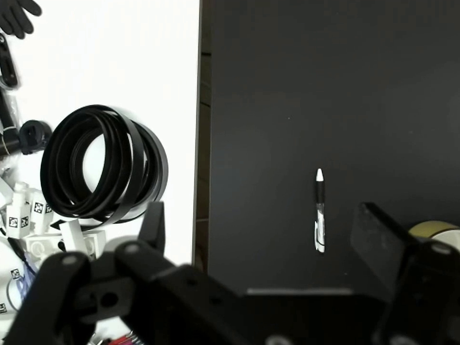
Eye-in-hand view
Operator: Check whether the width of the black coiled strap at x=132, y=181 is under 20 cm.
a) Yes
b) No
Robot: b)
Operator: Depth estimate for the pen, please.
a) 93 cm
b) 54 cm
c) 19 cm
d) 32 cm
Robot: b)
